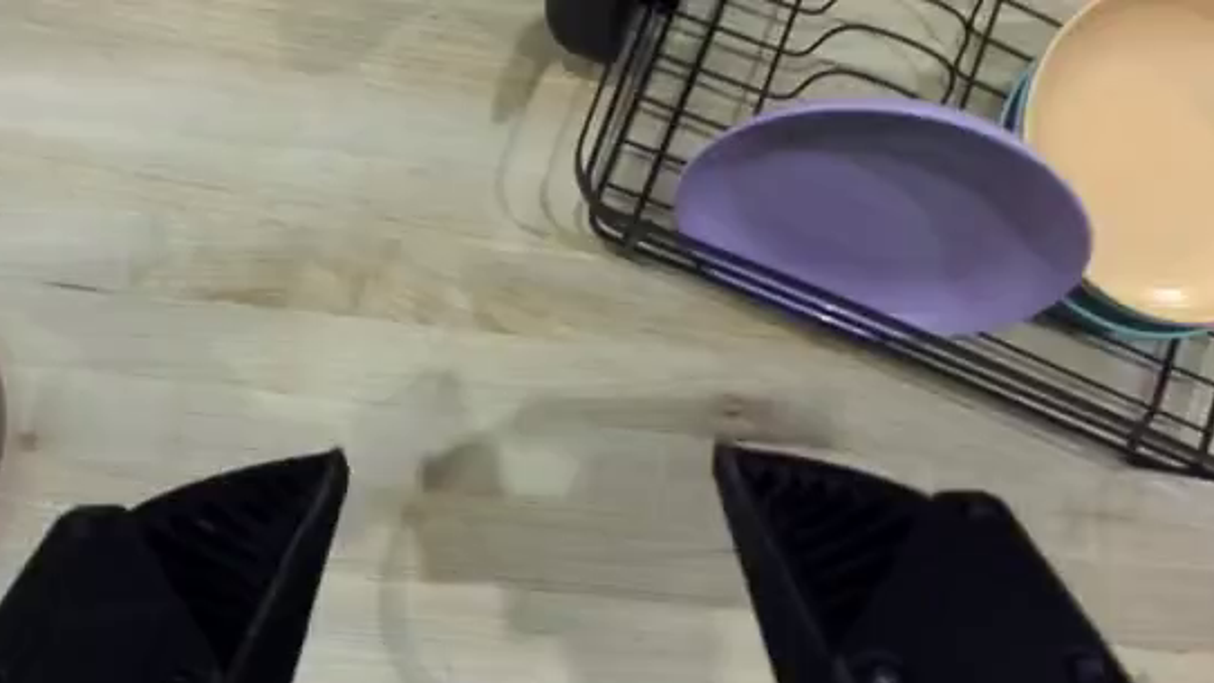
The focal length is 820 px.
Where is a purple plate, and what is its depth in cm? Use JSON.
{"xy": [883, 198], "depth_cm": 36.8}
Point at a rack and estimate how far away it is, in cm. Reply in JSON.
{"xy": [720, 59], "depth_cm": 47.0}
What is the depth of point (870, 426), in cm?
45.8
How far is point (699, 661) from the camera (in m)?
0.440
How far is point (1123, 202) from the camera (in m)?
0.425
